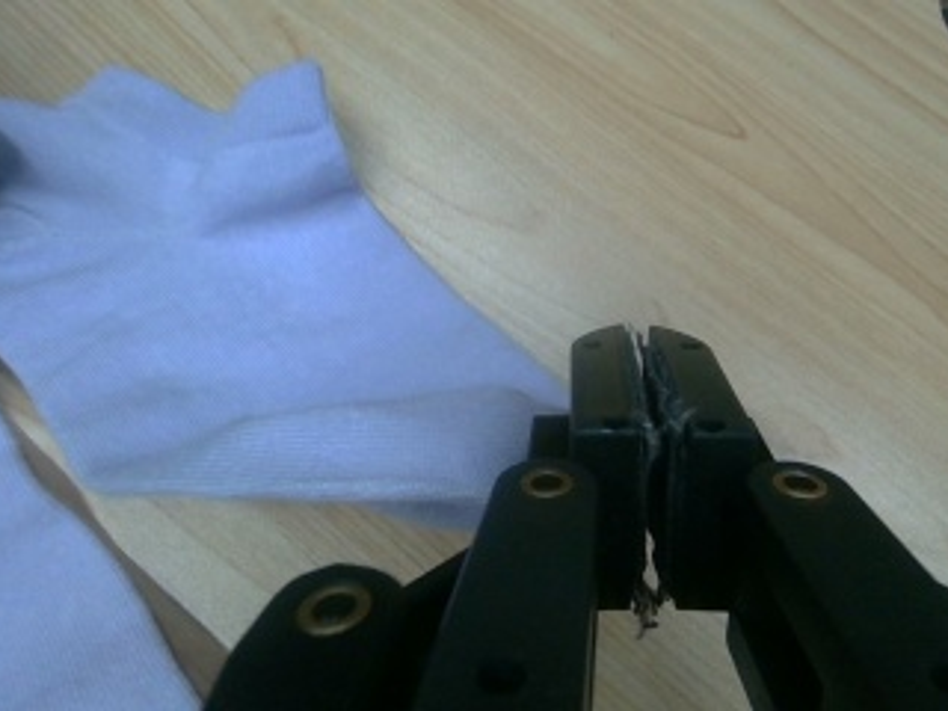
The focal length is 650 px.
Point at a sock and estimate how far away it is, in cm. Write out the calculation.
Location: (247, 354)
Opposite edges: (60, 442), (370, 204)
Apparent size = √((370 − 60)² + (442 − 204)²) = 391 px
Real size ≈ 8.5 cm
Depth = focal length × real size / apparent size = 650 × 8.5 / 391 = 14.1 cm
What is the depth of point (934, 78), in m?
0.20
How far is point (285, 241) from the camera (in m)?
0.15
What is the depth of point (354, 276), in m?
0.15
